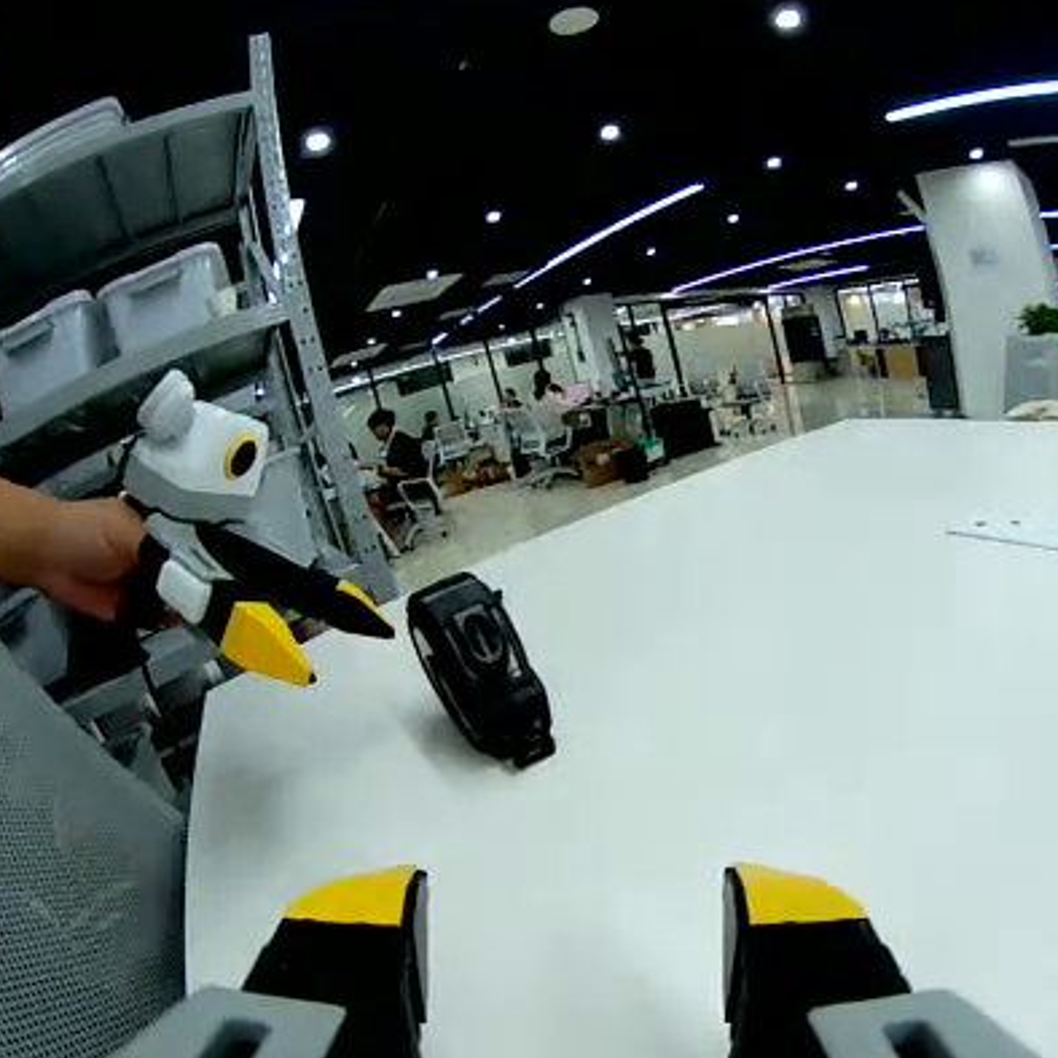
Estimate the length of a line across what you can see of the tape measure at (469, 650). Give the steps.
Real span ≈ 10.7 cm
Edge pixels: (437, 581), (524, 765)
Span in the image = √((524 - 437)² + (765 - 581)²) = 204 px
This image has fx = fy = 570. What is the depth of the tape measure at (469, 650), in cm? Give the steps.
Distance = focal length × real span / span in the image = 570 × 10.7 / 204 = 29.9 cm
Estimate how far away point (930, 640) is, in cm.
27.2
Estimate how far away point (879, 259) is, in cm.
439.9
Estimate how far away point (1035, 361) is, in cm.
80.9
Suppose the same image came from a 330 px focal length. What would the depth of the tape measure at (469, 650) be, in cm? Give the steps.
Distance = focal length × real span / span in the image = 330 × 10.7 / 204 = 17.3 cm
